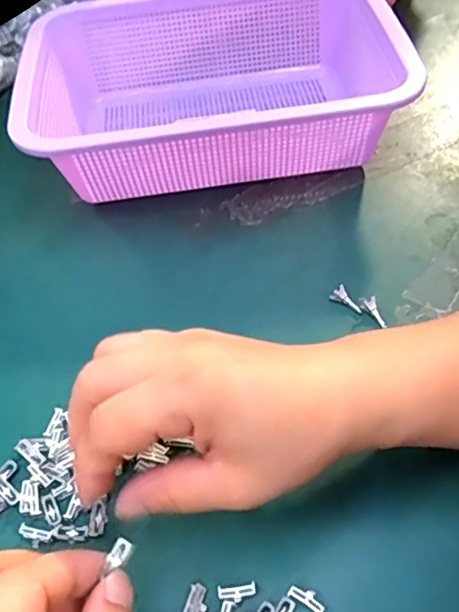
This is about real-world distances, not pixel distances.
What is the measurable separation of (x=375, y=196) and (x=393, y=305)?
9.6 centimetres

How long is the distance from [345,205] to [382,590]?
0.802 feet

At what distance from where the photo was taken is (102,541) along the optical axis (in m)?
0.261

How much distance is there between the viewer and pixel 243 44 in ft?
1.551

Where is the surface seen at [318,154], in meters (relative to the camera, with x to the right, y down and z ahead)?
(0.062, -0.106, 0.392)

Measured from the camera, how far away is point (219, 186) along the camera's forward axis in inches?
16.20

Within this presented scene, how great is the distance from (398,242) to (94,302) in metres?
0.201

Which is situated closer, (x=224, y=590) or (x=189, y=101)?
(x=224, y=590)

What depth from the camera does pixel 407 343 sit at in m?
0.237

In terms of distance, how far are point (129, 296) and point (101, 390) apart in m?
0.139

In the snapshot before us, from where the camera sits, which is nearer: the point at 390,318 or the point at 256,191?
the point at 390,318

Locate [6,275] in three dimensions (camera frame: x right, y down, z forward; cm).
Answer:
(-14.8, -2.0, 37.4)

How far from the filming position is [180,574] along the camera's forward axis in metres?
0.247

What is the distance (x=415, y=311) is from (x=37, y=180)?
0.288 m

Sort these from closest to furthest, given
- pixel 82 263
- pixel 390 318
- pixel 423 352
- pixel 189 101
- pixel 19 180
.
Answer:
pixel 423 352 → pixel 390 318 → pixel 82 263 → pixel 19 180 → pixel 189 101

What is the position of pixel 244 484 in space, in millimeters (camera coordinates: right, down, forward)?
(6, 66, 207)

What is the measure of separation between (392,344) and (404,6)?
0.445m

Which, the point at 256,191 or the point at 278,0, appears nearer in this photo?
the point at 256,191

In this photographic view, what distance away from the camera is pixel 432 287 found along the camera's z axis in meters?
0.336

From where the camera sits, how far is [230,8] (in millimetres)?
454

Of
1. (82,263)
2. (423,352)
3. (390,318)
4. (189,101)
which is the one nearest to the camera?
(423,352)

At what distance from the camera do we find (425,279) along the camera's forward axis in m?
0.340

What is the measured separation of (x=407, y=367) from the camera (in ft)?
0.728
